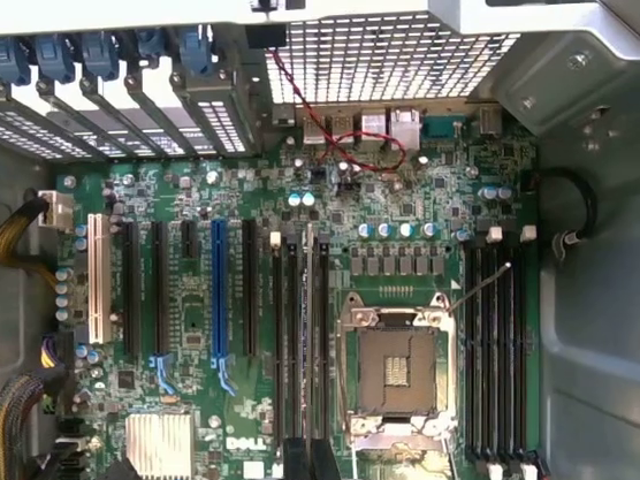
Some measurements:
**I'd like to know the width of the heatsink located at 159,442.**
0.046 m

**Find the depth of the open processor socket located at 397,373.**
0.298 m

